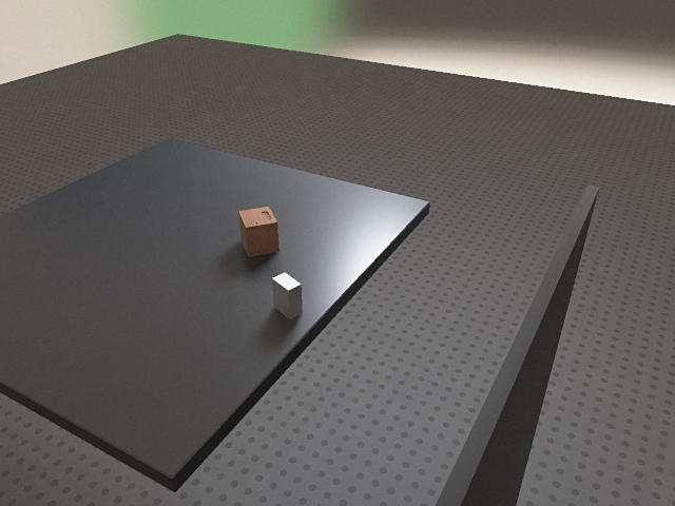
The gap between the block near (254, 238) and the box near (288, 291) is 152 mm.
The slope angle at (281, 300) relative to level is 90 degrees.
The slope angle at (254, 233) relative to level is 90 degrees.
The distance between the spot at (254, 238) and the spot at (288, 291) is 201 mm.
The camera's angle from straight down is 57 degrees.
